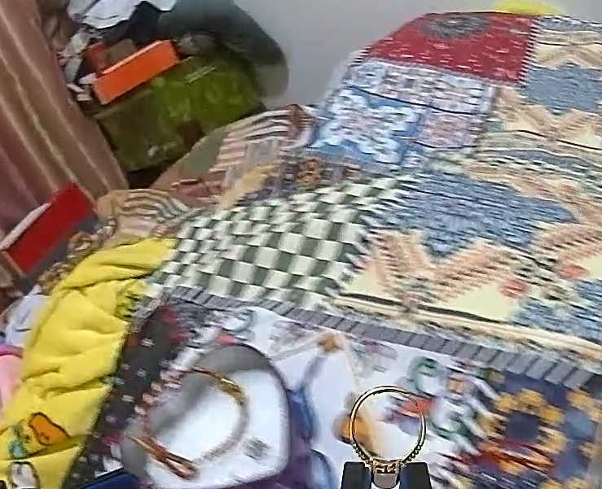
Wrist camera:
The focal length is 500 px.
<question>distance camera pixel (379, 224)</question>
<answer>33.6 cm</answer>
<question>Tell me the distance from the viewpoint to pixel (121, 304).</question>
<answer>55.7 cm</answer>
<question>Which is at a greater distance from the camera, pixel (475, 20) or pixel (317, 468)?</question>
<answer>Pixel (475, 20)</answer>
